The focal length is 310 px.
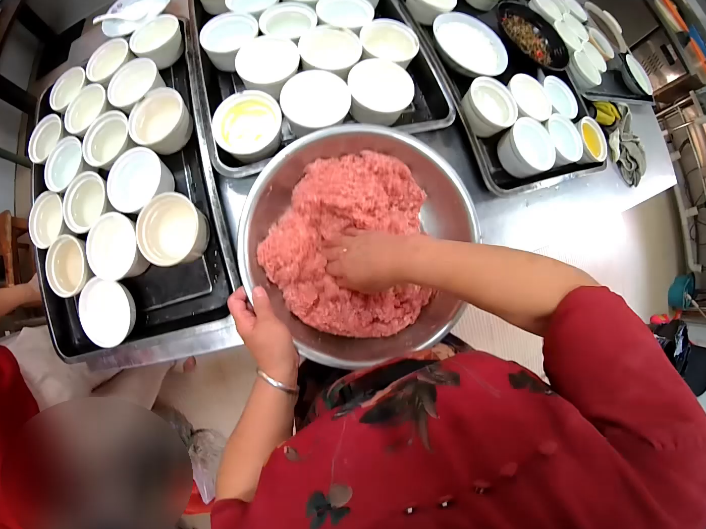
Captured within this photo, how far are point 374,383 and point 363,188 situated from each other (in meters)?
0.247

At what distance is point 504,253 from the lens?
271mm

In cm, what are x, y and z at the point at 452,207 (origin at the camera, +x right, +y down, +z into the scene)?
(14.6, -8.2, 43.3)

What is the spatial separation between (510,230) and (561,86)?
0.350 m

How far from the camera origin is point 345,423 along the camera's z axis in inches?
9.41

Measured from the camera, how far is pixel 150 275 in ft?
1.366

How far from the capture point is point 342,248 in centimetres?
39.2

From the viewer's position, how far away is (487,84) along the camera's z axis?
17.03 inches

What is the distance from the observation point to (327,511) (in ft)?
0.515

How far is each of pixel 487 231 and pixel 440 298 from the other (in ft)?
0.555

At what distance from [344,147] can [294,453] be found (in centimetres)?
39.5

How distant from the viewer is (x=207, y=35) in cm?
36.0

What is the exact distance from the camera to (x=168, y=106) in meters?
0.360

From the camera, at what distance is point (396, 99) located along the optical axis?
40.0 cm

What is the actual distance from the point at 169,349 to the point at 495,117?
65.2 cm

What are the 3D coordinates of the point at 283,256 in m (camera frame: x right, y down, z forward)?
(-0.088, -0.011, 0.389)

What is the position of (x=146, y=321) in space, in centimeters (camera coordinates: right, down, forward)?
(-32.9, 9.5, 41.4)
